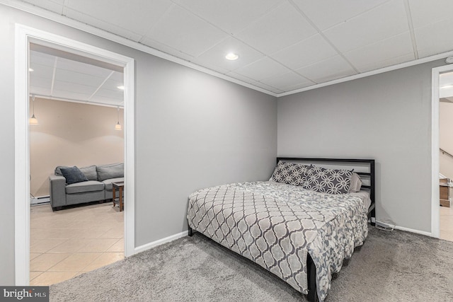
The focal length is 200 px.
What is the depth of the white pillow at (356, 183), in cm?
297.5
